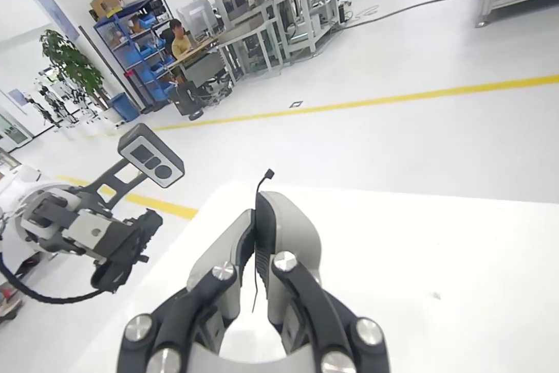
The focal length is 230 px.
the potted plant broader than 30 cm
yes

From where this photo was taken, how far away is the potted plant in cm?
The camera is 413 cm from the potted plant.

